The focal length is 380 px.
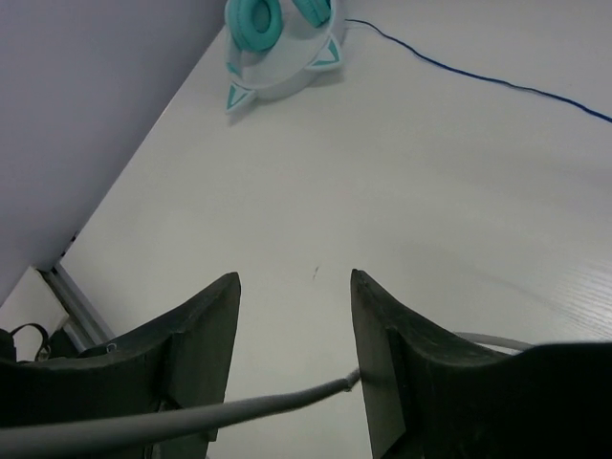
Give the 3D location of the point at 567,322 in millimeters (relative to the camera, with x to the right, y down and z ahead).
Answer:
(166, 58, 239)

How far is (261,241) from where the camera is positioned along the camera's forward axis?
39.9 cm

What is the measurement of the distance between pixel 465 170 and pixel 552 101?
8.8cm

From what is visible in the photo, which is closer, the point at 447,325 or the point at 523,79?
the point at 447,325

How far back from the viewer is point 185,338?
0.275 ft

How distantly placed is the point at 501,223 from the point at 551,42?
17.9 cm

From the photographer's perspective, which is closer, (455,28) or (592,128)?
(592,128)

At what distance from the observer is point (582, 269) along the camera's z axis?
0.247 metres

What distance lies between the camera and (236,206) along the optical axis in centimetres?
44.1

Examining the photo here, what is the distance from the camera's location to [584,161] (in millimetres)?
275

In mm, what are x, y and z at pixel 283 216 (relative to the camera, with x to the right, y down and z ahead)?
(-26, -16, 398)

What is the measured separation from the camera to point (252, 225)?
415 mm

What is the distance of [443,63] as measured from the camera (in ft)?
1.243

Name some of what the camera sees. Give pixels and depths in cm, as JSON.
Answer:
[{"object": "dark blue lead", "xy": [477, 76], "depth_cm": 35.1}]

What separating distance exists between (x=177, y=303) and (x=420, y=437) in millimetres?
398

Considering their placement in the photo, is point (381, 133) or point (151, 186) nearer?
point (381, 133)

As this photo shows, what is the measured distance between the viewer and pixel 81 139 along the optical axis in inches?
24.03

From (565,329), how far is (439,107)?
0.221 m
